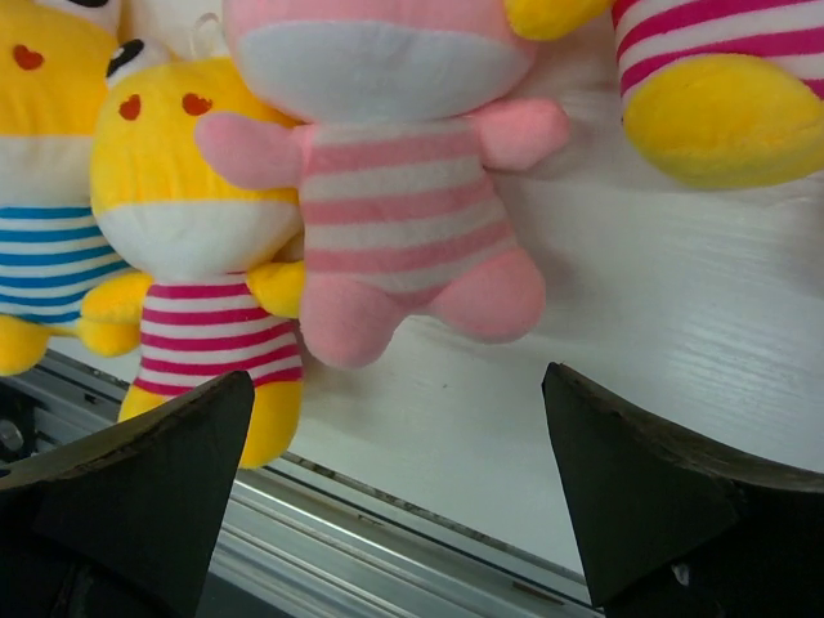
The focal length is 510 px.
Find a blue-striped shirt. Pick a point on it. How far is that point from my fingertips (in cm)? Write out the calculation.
Where the fingertips would meet: at (396, 378), depth ≈ 14.9 cm
Blue-striped shirt: at (56, 251), depth ≈ 26.7 cm
Forward = object depth − fingertip depth = 26.7 − 14.9 = 11.8 cm
Right of the fingertips ≈ -18.5 cm
Down from the fingertips ≈ -5.2 cm
Distance = √(forward² + right² + down²) = √(11.8² + (-18.5)² + (-5.2)²) = 22.6 cm
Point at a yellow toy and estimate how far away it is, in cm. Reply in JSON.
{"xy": [213, 305], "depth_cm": 23.4}
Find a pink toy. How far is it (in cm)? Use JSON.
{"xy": [395, 83], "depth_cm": 16.6}
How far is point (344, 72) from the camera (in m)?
0.162
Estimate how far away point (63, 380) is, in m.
0.388
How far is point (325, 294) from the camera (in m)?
0.193
